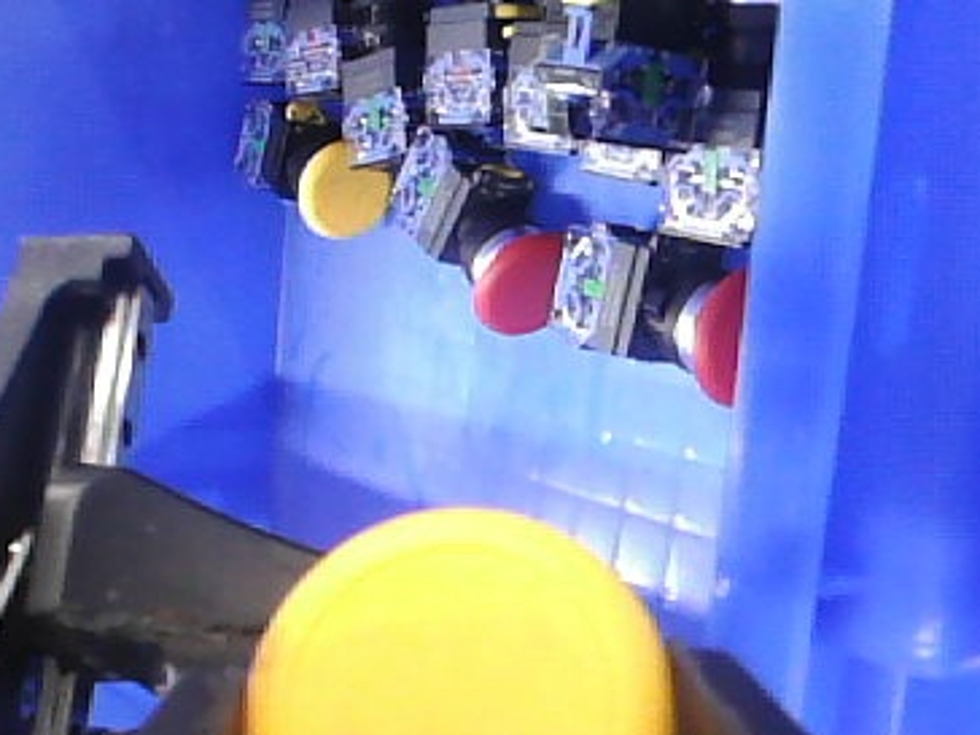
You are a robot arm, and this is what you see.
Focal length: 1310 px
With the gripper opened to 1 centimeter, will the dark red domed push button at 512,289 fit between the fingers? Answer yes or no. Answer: No
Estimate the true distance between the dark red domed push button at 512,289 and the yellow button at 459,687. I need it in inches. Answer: That's roughly 11.7 inches.
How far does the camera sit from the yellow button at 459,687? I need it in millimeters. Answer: Depth: 94 millimeters.
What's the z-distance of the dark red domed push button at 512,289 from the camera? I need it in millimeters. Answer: 385 millimeters, roughly.
